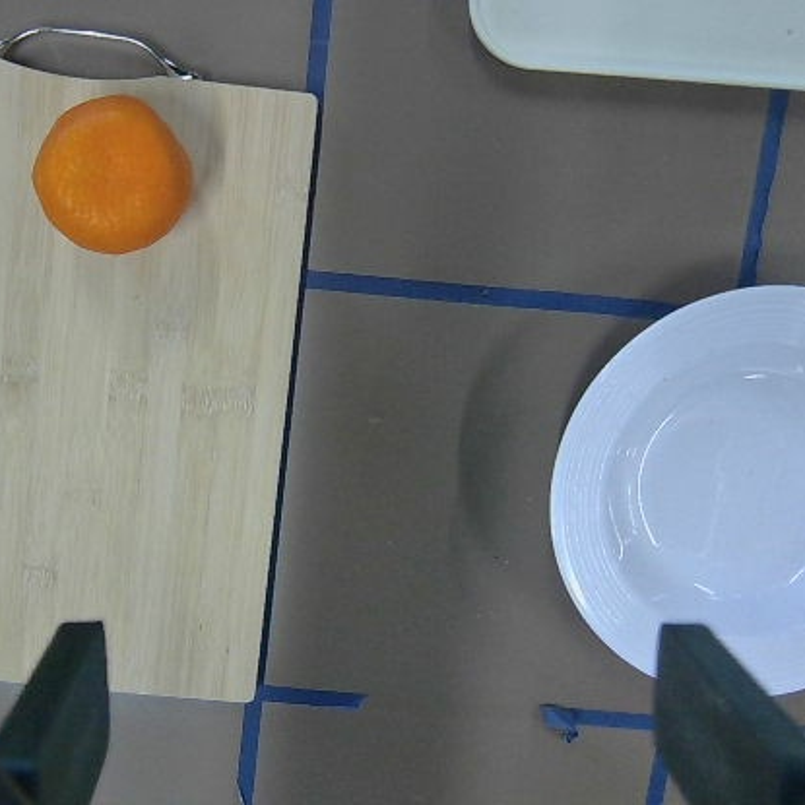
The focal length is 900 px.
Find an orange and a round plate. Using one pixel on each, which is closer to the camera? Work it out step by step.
Orange: at (111, 169), depth ≈ 39.3 cm
Round plate: at (732, 470), depth ≈ 49.3 cm
Depths: 39.3 < 49.3
Closer: orange
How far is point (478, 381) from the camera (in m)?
0.490
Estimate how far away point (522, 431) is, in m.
0.496
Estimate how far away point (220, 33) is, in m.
0.461
